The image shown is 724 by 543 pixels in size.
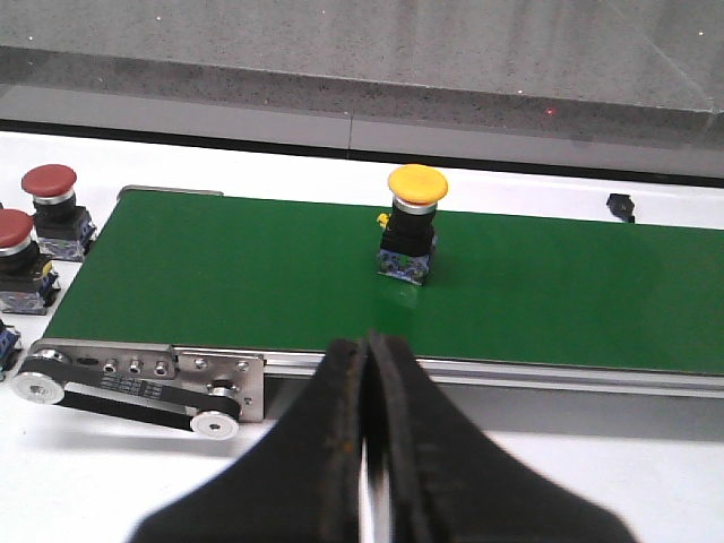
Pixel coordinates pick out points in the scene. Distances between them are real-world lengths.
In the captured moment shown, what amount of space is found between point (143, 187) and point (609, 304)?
351 mm

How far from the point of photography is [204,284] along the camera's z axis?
14.28 inches

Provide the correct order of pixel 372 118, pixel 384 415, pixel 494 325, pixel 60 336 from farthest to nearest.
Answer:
pixel 372 118 → pixel 494 325 → pixel 60 336 → pixel 384 415

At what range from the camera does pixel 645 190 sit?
62.5 cm

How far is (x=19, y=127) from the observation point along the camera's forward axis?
1.992ft

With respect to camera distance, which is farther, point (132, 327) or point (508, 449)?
point (508, 449)

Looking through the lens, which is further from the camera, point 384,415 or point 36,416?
point 36,416

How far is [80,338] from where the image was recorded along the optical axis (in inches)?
12.62

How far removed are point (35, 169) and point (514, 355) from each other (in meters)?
0.376

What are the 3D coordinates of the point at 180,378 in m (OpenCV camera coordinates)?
(-0.110, 0.079, 0.335)

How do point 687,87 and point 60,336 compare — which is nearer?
point 60,336

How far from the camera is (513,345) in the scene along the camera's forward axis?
345 mm

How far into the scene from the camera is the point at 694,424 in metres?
0.395

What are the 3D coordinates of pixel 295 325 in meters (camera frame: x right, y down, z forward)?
(-0.042, 0.049, 0.343)

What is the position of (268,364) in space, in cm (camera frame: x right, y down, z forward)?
(-5.7, 7.1, 33.3)

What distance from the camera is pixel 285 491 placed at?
0.208 ft

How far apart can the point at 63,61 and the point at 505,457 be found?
0.612m

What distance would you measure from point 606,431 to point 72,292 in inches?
14.34

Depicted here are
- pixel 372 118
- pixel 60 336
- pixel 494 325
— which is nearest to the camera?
pixel 60 336

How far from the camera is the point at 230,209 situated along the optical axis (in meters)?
0.423

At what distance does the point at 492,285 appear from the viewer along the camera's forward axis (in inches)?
15.11

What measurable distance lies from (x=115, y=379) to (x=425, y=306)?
0.625ft

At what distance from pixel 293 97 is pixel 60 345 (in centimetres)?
34.6
